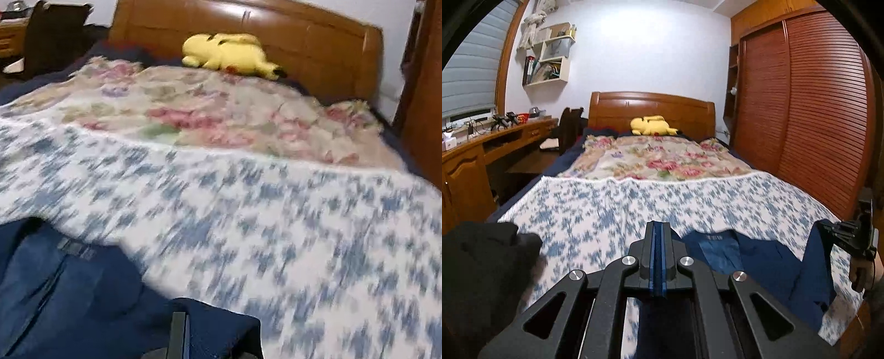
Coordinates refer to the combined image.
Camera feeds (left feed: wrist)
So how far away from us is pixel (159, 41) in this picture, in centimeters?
182.1

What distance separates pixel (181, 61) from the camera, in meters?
1.741

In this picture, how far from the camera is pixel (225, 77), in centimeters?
150.7

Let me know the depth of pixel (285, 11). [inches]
66.3

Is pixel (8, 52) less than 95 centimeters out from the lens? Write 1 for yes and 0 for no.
0

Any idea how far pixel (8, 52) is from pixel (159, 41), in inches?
32.7

